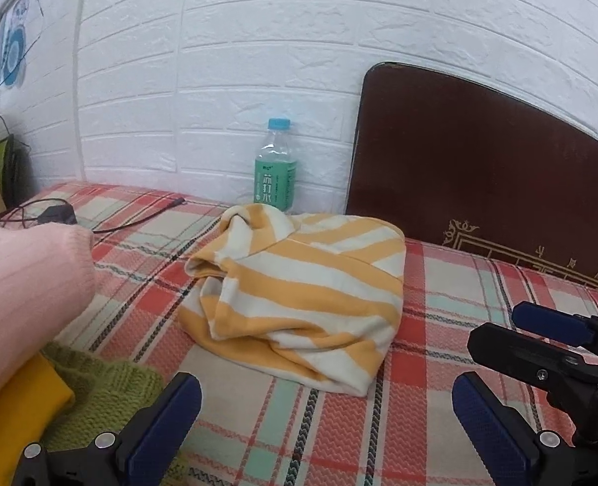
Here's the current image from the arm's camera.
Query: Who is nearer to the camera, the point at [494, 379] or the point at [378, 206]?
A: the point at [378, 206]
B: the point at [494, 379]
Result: B
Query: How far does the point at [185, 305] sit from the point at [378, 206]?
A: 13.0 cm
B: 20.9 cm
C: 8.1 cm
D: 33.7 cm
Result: D
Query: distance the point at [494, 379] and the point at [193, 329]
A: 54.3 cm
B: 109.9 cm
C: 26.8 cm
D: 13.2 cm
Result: C
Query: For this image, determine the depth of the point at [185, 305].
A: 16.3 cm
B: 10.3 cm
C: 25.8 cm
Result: C
